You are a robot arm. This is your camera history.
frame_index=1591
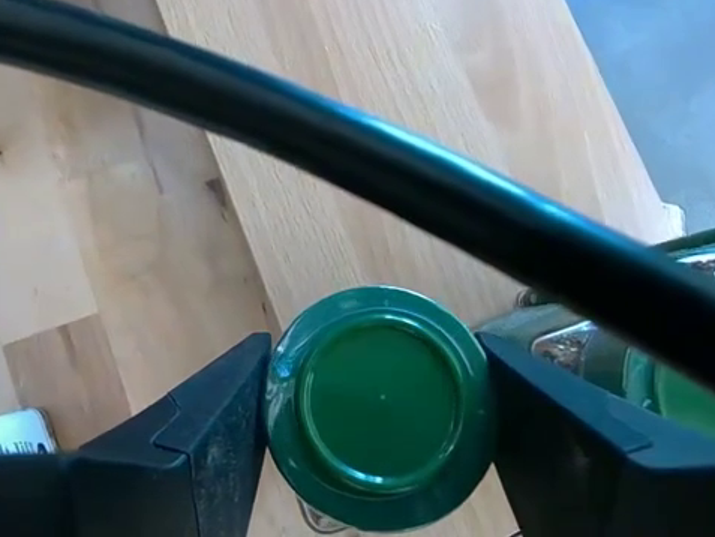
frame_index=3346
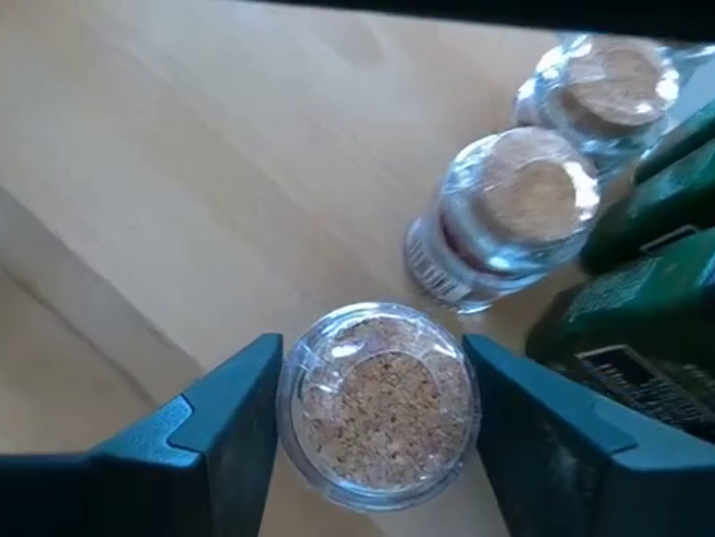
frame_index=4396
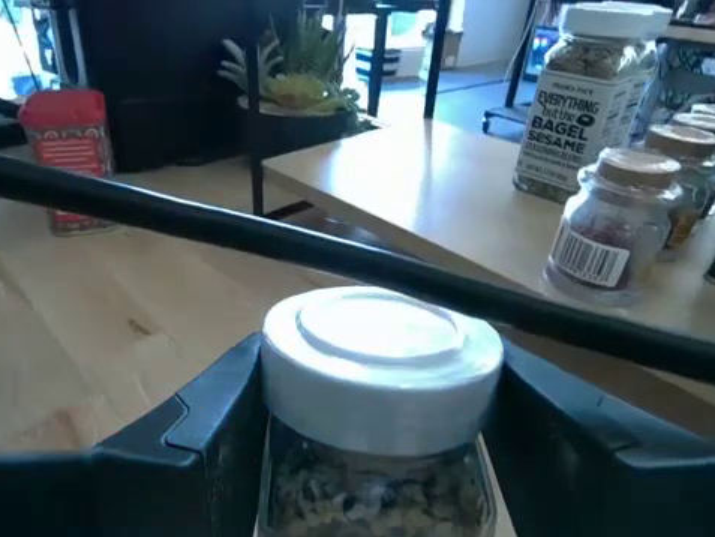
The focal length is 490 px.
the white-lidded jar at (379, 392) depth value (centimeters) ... 7.1
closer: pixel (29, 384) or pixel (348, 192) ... pixel (29, 384)
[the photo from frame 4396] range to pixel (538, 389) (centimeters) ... 7.7
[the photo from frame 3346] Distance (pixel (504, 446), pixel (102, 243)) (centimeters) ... 14.2
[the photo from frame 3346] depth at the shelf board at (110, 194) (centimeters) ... 16.6
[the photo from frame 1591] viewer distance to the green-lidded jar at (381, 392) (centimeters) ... 8.7
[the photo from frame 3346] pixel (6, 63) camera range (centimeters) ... 17.4
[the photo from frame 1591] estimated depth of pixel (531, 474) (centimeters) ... 8.0
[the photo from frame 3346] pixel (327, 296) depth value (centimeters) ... 16.7
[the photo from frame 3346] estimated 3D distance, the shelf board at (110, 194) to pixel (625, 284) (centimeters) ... 16.6
